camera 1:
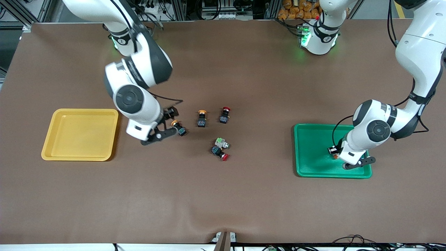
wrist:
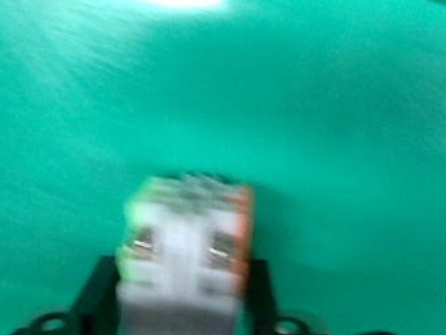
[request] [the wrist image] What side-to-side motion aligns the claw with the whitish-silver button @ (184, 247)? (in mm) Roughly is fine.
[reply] 3 mm right.
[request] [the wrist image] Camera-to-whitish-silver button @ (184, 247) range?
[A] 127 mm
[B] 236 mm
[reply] [A] 127 mm
